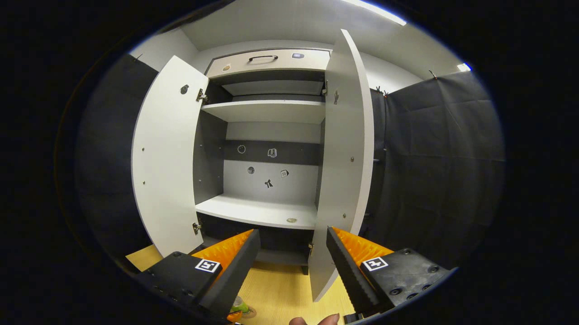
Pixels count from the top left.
Prompt: depth of the point at x=288, y=116
Measure in mm.
Response: 574

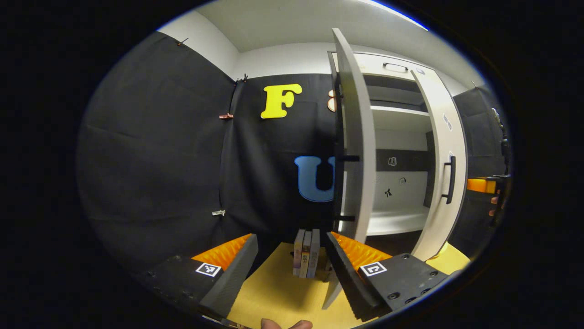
Prompt: depth of the point at x=170, y=204
Measure in mm.
Response: 515

